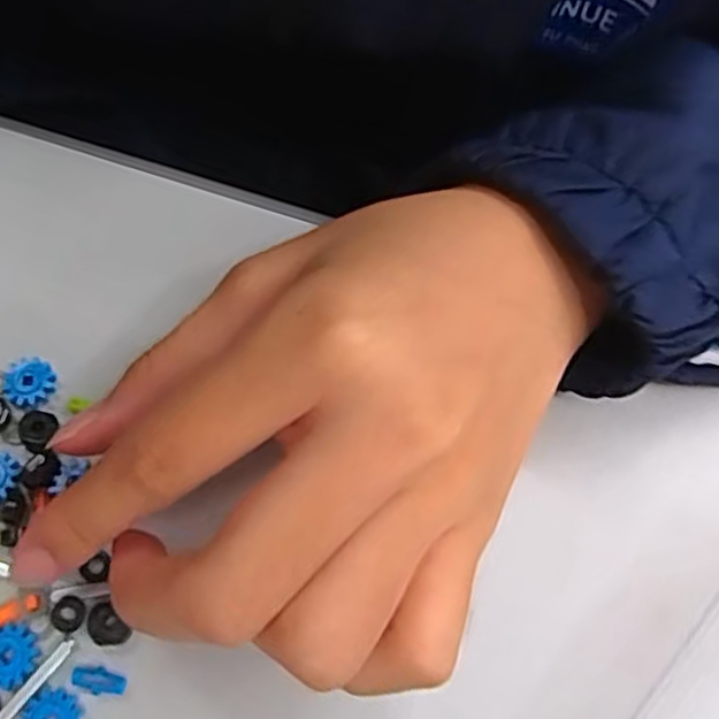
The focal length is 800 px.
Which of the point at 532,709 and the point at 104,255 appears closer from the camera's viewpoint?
the point at 532,709

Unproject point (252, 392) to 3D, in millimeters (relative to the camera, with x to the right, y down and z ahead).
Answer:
(-21, 6, 150)

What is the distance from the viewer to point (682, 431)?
0.756ft

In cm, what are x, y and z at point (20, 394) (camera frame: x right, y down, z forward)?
(-9.2, 0.9, 20.7)

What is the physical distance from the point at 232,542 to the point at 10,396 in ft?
0.313

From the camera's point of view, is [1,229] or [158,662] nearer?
[158,662]

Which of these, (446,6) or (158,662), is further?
(446,6)

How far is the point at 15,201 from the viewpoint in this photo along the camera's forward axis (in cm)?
23.3

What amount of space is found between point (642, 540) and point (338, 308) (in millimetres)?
112

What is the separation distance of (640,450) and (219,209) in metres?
0.133

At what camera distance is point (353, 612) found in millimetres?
151

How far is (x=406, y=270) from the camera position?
0.169 m

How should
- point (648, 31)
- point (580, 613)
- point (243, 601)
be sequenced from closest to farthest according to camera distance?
1. point (243, 601)
2. point (580, 613)
3. point (648, 31)

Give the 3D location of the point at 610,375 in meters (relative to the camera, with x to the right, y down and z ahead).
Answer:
(0.059, 0.002, 0.206)

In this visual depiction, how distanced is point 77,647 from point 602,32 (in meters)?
0.251

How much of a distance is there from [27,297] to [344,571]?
0.130 m

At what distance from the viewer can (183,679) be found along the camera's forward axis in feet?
0.625

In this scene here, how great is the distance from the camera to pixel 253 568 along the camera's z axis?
144 mm

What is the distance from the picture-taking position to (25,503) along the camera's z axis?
19.8 centimetres

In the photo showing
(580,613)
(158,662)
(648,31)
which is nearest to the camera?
(158,662)

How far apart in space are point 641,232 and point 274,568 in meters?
0.122

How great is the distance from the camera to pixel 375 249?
0.173m

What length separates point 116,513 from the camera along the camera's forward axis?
0.162 metres
